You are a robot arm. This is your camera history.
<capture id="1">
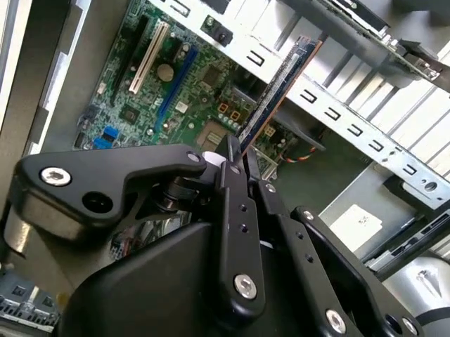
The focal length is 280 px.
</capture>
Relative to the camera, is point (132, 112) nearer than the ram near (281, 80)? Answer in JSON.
{"estimate": false}
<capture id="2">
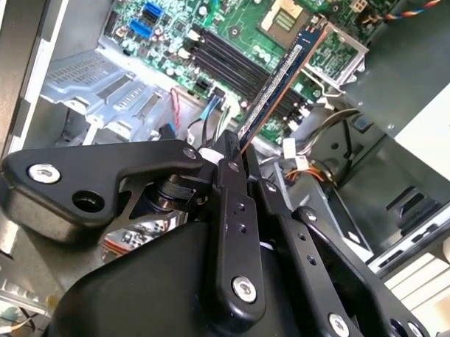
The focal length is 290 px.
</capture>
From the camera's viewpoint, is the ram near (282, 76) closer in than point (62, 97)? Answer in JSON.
{"estimate": true}
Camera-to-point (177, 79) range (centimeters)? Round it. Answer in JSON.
{"estimate_cm": 34}
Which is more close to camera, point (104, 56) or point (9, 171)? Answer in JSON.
{"estimate": "point (9, 171)"}
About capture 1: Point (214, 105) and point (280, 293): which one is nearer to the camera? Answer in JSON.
{"estimate": "point (280, 293)"}
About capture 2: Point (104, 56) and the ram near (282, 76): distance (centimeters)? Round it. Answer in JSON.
{"estimate_cm": 26}
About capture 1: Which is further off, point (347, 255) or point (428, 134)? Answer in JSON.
{"estimate": "point (428, 134)"}
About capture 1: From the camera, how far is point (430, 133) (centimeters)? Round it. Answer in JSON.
{"estimate_cm": 37}
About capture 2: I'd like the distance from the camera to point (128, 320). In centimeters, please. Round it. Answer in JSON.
{"estimate_cm": 5}
